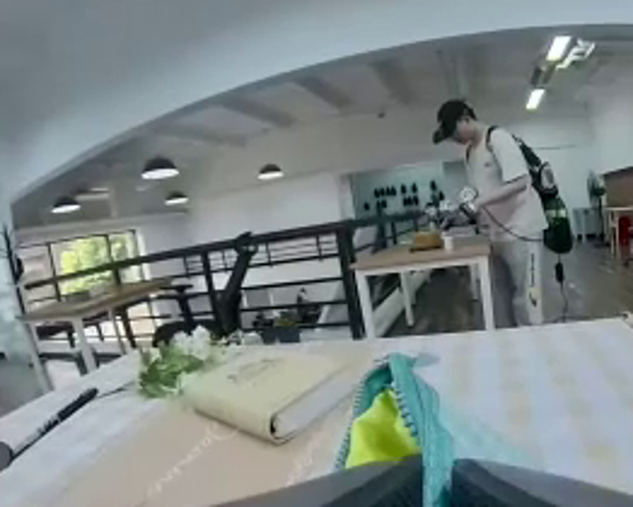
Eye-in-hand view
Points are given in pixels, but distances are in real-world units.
Query: I want to know how far the spot at column 223, row 13 is from the spot at column 349, row 1.
Result: 1.15 meters
Query: I want to know how far the spot at column 148, row 455 is from the spot at column 542, row 276.
Result: 2.11 meters
Query: I want to know how far the spot at column 129, row 430 is from the spot at column 119, row 97.
Result: 3.98 meters
Query: From this vantage point, how far off is the spot at column 542, row 276?
Result: 1.87 meters
Query: Between the spot at column 349, row 1 and the spot at column 129, row 430, which is at greater depth?
Result: the spot at column 349, row 1
Query: Find which of the spot at column 223, row 13 and the spot at column 617, row 232 lies farther from the camera.
Result: the spot at column 617, row 232
Query: Estimate the distance from the camera to the spot at column 148, row 455.
Result: 0.45 meters
Query: depth of the spot at column 119, row 97
Result: 3.62 meters
